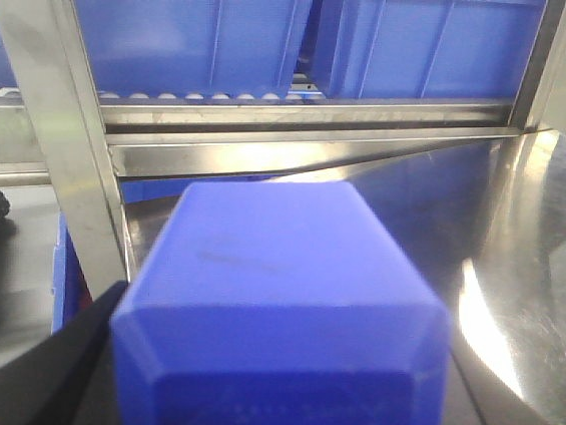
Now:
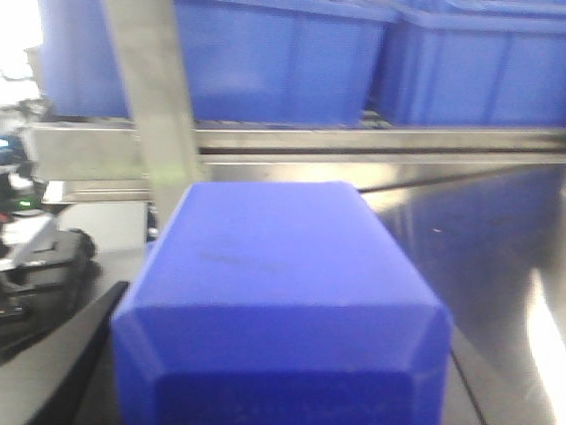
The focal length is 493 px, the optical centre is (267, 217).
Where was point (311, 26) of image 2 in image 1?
out of view
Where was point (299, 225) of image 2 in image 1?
moved
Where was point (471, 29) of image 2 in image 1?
out of view
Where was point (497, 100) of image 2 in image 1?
[430, 71]
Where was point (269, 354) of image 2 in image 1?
moved
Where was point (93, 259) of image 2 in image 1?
[7, 216]
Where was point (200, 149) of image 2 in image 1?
[107, 128]
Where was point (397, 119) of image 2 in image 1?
[328, 90]
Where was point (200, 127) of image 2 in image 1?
[107, 102]
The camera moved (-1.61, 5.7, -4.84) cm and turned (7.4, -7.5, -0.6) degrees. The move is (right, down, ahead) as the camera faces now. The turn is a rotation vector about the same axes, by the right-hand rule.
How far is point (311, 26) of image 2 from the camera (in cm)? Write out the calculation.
In image 1: out of view, so can't triangulate
Depth by eye ≈ 65.6 cm
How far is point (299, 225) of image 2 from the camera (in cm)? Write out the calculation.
In image 1: it moved, so can't triangulate
Depth by eye ≈ 9.9 cm
